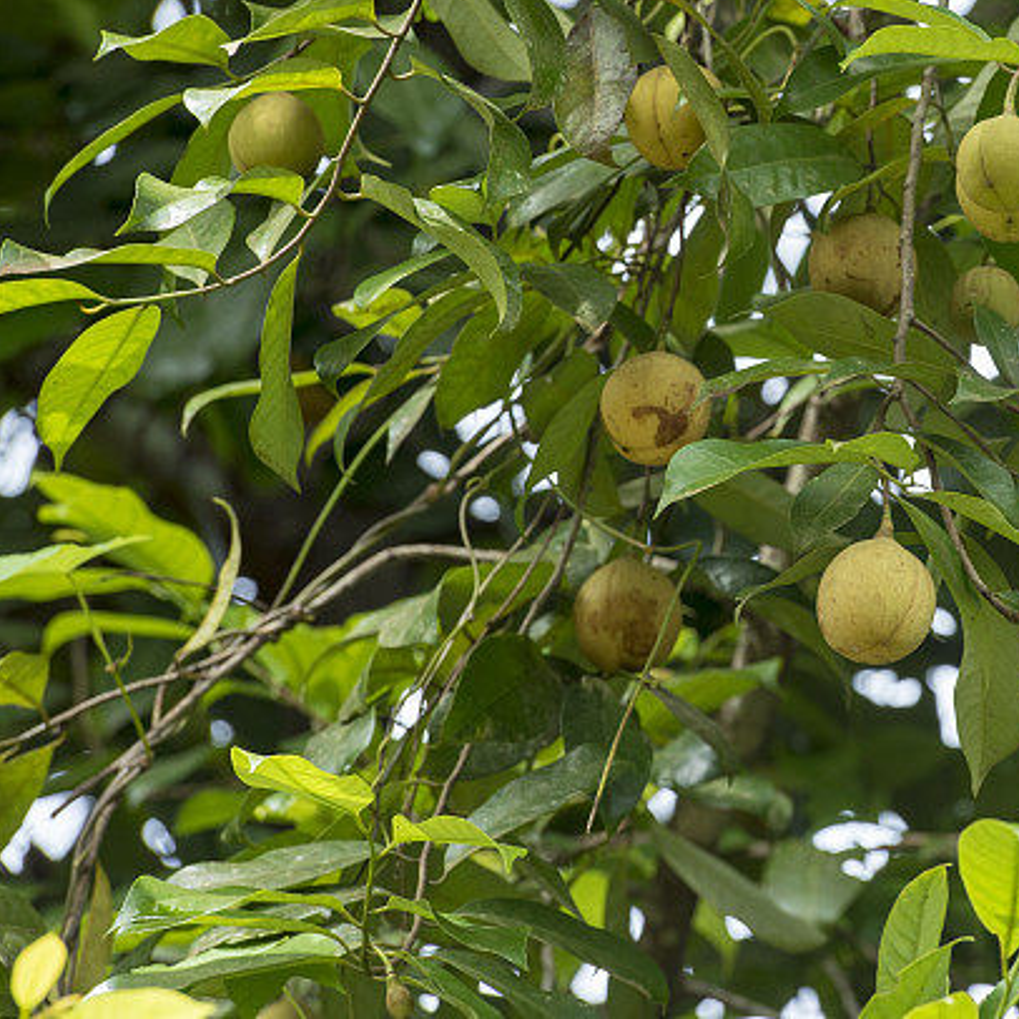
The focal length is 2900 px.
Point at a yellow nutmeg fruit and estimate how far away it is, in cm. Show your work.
Pixel: (874, 601)
Endpoints: (867, 663), (887, 535)
Size in pixels = sqrt((887 - 867)^2 + (663 - 535)^2) = 130 px
Real size: about 5.9 cm
Depth = focal length * real size / size in pixels = 2900 * 5.9 / 130 = 131.6 cm
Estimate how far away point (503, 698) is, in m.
1.61
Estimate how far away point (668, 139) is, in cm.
146.2
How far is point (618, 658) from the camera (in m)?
1.65
